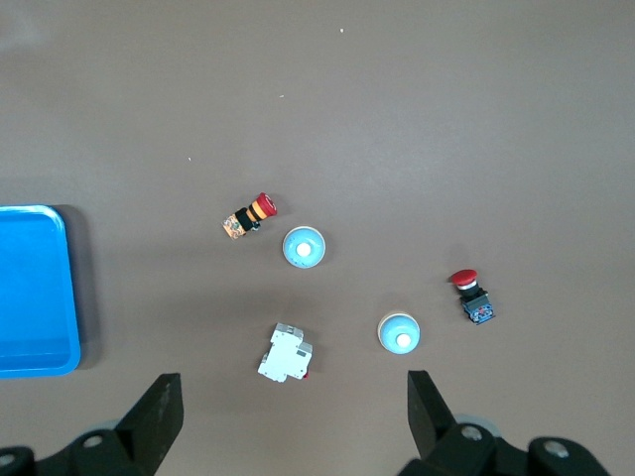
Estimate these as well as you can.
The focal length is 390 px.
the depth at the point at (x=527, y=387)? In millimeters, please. 612 millimeters
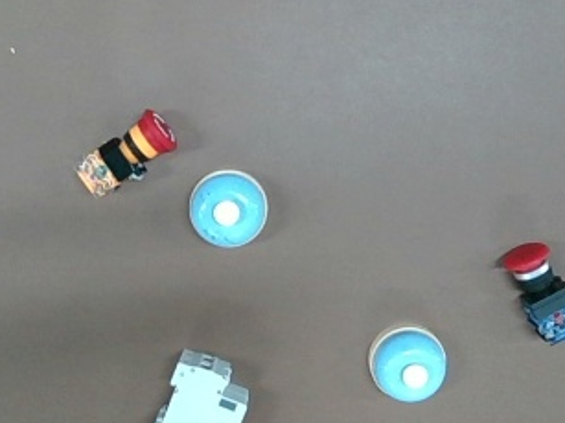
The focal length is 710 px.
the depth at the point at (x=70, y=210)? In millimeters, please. 591 millimeters
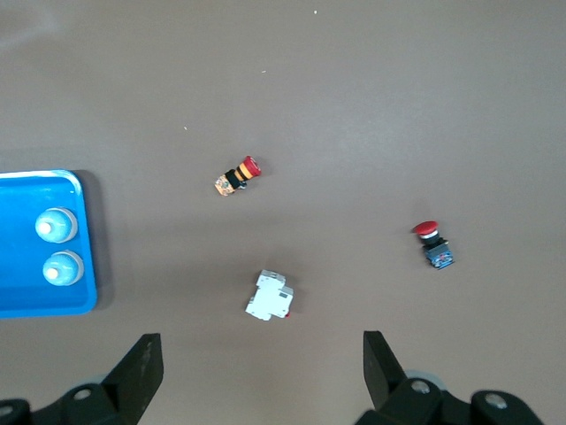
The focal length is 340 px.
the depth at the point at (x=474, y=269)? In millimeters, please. 600 millimeters
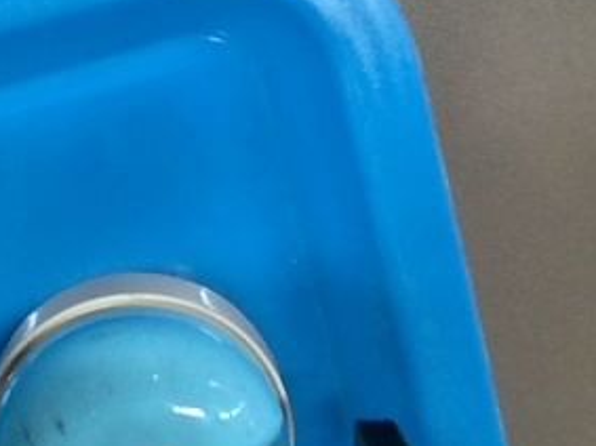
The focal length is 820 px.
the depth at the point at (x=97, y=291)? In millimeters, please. 165 millimeters
